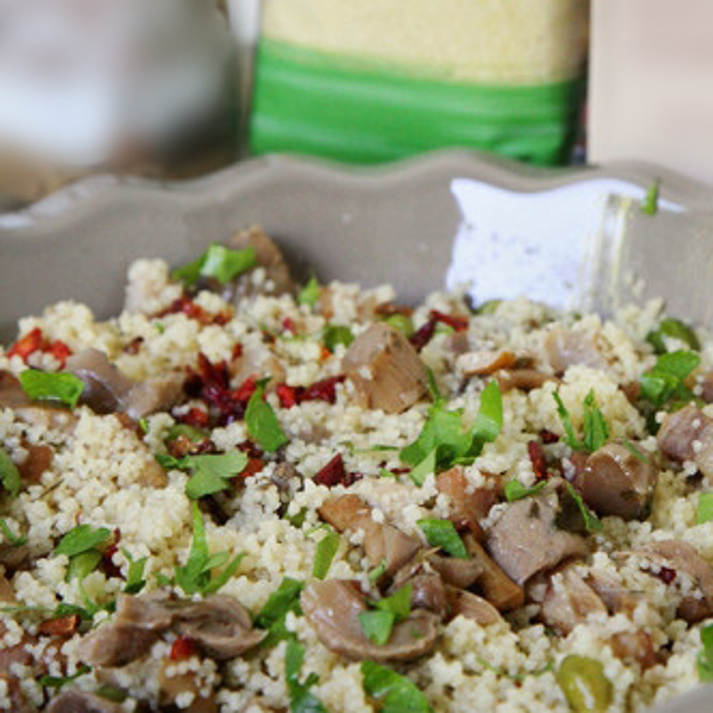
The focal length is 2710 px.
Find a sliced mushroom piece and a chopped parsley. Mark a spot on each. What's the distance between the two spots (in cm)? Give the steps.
Sliced mushroom piece: pixel (348, 632), depth ~ 57.2 cm
Chopped parsley: pixel (454, 434), depth ~ 64.4 cm
Difference in the image plane ~ 4.2 cm
Depth difference = 64.4 - 57.2 = 7.2 cm
Total distance = sqrt(difference in the image plane**2 + depth difference**2) = sqrt(4.2**2 + 7.2**2) = 8.3 cm
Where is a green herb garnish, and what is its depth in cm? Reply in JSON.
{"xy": [303, 701], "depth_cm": 55.5}
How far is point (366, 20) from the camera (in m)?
0.79
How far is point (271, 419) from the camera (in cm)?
66.4
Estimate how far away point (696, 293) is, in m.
0.73
